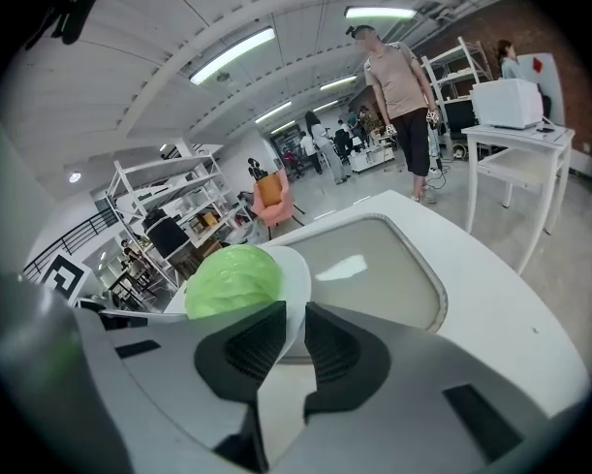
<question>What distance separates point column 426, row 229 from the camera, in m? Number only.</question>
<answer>0.20</answer>
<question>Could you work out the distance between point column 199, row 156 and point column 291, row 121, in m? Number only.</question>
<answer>4.01</answer>
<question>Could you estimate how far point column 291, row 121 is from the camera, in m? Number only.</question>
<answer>4.55</answer>
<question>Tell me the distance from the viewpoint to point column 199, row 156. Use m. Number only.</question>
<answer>2.20</answer>
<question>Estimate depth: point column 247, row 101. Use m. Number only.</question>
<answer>2.73</answer>
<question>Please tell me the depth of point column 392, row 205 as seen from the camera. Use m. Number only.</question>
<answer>0.29</answer>
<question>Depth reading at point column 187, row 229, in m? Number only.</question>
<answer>1.65</answer>
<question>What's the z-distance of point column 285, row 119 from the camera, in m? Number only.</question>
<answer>4.50</answer>
